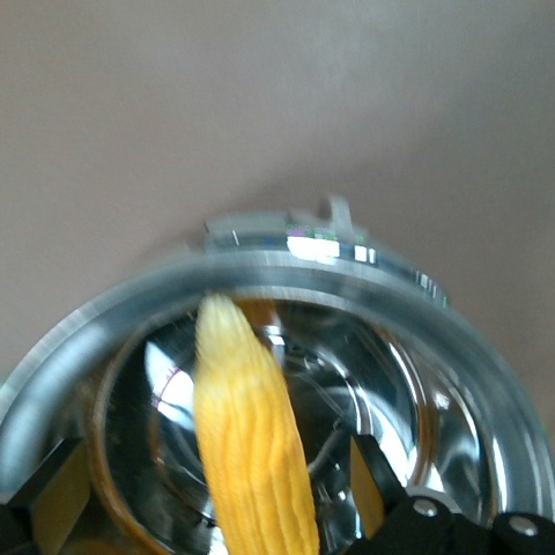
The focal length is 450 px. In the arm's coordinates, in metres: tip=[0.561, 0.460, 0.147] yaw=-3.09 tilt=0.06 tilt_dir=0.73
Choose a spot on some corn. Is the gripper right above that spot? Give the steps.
Corn: pixel (249, 439)
Where the gripper would land: (223, 436)
Offset right in the image ≈ 0.010 m
Offset up in the image ≈ -0.002 m
Image right, in the arm's axes = (cos(yaw), sin(yaw)) = (cos(-3.09), sin(-3.09)) = (-0.999, -0.052)
Image up, in the arm's axes = (-sin(yaw), cos(yaw)) = (0.052, -0.999)
Move = offset right × image right + offset up × image up = 0.010 × (-0.999, -0.052) + (-0.002) × (0.052, -0.999) = (-0.010, 0.001) m
Target = tip + move = (0.561, 0.460) + (-0.010, 0.001) = (0.551, 0.461) m
Distance to move = √((-0.010)² + 0.001²) = 0.010 m
Lined up (within 0.02 m)? 0.010 < 0.02, so yes
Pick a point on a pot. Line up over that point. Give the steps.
Pot: pixel (52, 347)
Where the gripper would land: (223, 436)
Offset right in the image ≈ -0.057 m
Offset up in the image ≈ 0.038 m
Image right, in the arm's axes = (cos(yaw), sin(yaw)) = (cos(-3.09), sin(-3.09)) = (-0.999, -0.052)
Image up, in the arm's axes = (-sin(yaw), cos(yaw)) = (0.052, -0.999)
Move = offset right × image right + offset up × image up = -0.057 × (-0.999, -0.052) + 0.038 × (0.052, -0.999) = (0.059, -0.035) m
Target = tip + move = (0.561, 0.460) + (0.059, -0.035) = (0.620, 0.425) m
Distance to move = √(0.059² + (-0.035)²) = 0.069 m
Lined up to begin with (within 0.02 m)? 0.069 ≥ 0.02, so no
